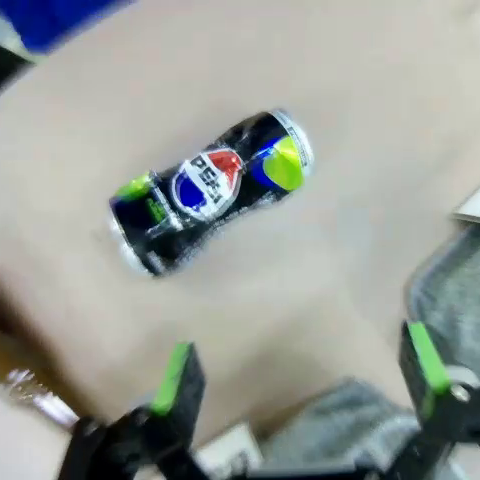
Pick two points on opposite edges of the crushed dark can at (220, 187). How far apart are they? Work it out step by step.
True span ~ 13.0 cm
Edge pixels: (120, 243), (307, 141)
Span in the image = sqrt((307 - 120)**2 + (243 - 141)**2) = 213 px
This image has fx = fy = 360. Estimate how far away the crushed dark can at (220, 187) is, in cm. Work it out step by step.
Distance = focal length * true span / span in the image = 360 * 13.0 / 213 = 22.0 cm
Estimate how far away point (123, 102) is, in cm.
25.0
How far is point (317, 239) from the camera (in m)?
0.28
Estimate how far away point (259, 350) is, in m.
0.26
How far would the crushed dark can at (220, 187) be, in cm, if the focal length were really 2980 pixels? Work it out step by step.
Distance = focal length * true span / span in the image = 2980 * 13.0 / 213 = 181.9 cm
